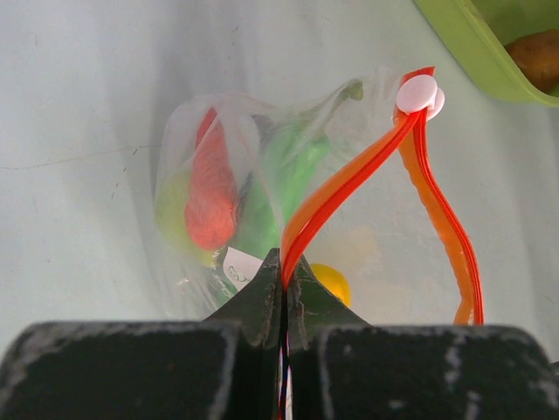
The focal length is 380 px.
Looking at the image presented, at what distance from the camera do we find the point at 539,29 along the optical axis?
43.9 cm

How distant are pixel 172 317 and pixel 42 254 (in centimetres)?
12.8

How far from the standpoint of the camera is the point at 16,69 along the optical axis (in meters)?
0.335

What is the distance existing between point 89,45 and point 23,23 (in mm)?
56

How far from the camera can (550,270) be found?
0.448 metres

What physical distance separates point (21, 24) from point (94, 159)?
131mm

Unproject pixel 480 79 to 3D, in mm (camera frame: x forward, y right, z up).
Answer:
(402, 221, 143)

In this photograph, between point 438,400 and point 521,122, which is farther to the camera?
point 521,122

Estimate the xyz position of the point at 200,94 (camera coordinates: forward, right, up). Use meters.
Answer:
(0.366, -0.076, 0.112)

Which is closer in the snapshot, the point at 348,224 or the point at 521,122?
the point at 348,224

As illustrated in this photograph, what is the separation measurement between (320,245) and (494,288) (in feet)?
0.728

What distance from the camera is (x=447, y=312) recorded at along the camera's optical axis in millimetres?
421

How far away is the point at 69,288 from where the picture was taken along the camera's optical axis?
0.344 metres

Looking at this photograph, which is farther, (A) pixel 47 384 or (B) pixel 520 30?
(B) pixel 520 30

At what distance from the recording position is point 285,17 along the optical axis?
1.251 ft

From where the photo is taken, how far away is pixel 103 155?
0.349m

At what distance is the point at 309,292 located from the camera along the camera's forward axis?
0.318 feet
